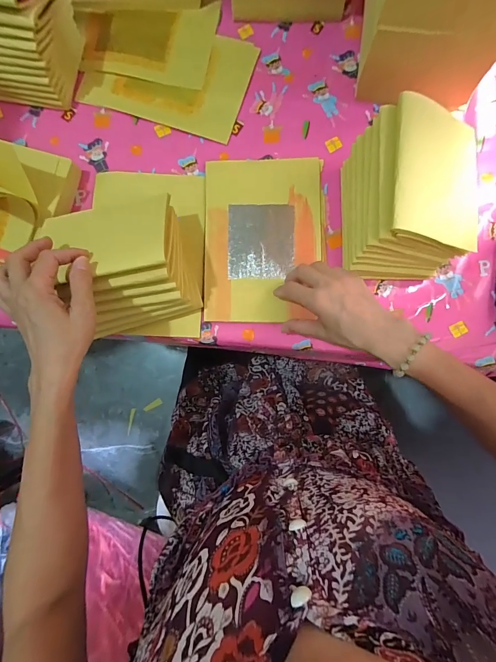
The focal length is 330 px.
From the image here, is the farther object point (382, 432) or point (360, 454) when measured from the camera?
point (382, 432)

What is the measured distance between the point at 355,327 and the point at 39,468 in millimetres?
342

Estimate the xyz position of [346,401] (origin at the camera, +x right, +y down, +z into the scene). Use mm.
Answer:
(153, 109, 509)

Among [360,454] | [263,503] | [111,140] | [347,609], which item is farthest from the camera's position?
[111,140]

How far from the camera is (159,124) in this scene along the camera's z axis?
0.482 metres

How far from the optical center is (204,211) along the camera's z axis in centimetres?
46.4

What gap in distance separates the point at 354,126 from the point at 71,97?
1.367 ft

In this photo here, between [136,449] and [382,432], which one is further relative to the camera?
[136,449]

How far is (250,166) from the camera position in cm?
47.1

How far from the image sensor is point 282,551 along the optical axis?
0.217 metres

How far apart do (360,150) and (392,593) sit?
1.455 ft

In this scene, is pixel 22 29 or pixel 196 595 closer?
pixel 196 595

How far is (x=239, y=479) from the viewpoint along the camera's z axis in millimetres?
316

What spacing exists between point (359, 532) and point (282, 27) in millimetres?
653

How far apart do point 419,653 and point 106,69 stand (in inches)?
27.42

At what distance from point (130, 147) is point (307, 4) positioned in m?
0.333

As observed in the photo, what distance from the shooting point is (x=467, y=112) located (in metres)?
0.480

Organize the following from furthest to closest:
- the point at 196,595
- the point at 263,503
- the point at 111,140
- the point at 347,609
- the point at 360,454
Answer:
the point at 111,140, the point at 360,454, the point at 263,503, the point at 196,595, the point at 347,609

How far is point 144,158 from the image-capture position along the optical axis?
47.7 centimetres

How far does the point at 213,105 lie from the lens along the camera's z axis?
48.1 centimetres

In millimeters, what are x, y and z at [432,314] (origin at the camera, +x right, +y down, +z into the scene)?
(252, -22, 448)

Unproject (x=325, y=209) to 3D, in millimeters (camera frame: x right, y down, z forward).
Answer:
(110, -172, 467)

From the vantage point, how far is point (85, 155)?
47.6 cm
